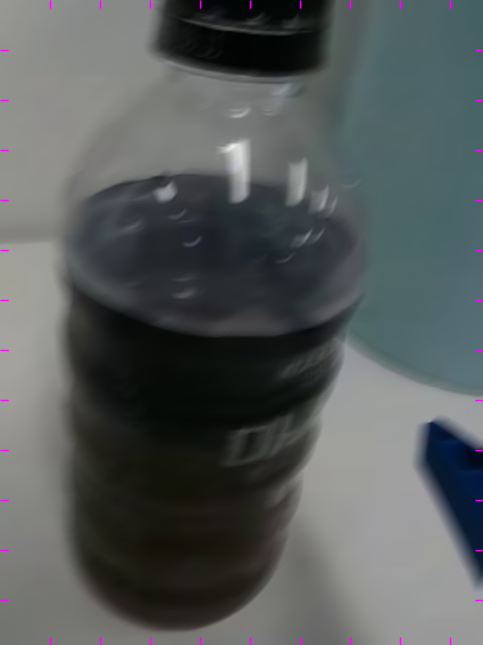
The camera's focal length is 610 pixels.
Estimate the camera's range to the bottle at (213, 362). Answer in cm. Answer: 11.4 centimeters
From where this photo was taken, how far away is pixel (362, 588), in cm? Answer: 20.1 centimeters
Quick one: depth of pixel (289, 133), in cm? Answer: 32.8 centimeters
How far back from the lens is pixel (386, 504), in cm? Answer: 23.0 centimeters
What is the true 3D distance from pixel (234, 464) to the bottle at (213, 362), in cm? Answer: 3.2 centimeters
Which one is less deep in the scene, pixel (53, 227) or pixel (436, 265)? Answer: pixel (436, 265)
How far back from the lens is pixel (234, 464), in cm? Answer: 13.6 centimeters
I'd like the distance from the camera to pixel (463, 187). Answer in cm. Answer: 23.0 centimeters
